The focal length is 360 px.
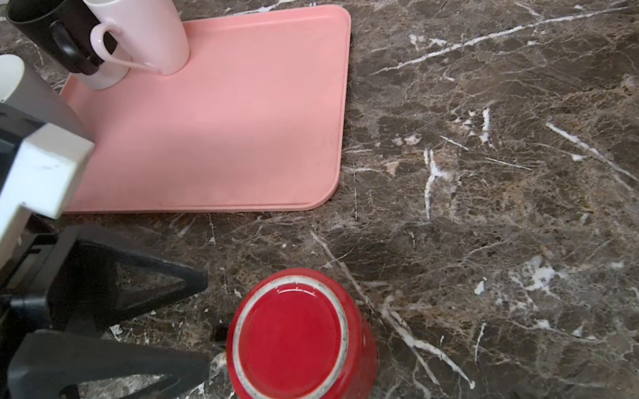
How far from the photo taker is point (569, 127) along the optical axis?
12.58 inches

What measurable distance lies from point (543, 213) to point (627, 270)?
6.8 cm

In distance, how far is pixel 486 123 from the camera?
1.118 ft

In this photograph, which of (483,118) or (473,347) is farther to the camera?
(483,118)

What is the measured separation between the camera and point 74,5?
1.326 feet

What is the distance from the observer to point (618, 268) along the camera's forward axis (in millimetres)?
258

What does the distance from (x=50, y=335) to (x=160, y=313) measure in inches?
6.82

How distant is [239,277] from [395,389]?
0.16 metres

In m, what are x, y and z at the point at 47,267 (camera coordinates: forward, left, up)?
(0.195, 0.144, -0.034)

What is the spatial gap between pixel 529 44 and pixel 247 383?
15.91 inches

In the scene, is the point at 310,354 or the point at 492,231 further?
the point at 492,231

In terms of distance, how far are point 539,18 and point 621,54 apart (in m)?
0.09

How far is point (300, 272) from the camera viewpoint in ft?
0.72

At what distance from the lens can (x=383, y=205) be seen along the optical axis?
32.5cm

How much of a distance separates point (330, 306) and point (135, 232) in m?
0.26

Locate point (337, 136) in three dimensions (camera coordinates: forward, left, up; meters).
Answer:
(0.366, -0.020, 0.060)

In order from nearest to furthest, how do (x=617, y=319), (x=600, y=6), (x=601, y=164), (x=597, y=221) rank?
(x=617, y=319), (x=597, y=221), (x=601, y=164), (x=600, y=6)

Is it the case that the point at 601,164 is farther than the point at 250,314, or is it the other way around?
the point at 601,164

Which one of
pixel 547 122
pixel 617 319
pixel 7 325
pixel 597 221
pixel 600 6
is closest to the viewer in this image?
pixel 7 325

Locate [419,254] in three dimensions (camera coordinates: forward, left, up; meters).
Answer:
(0.297, -0.086, -0.044)

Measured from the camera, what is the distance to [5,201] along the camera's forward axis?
0.15 metres

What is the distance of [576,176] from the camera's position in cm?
29.8

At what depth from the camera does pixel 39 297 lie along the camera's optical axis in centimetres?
17.6
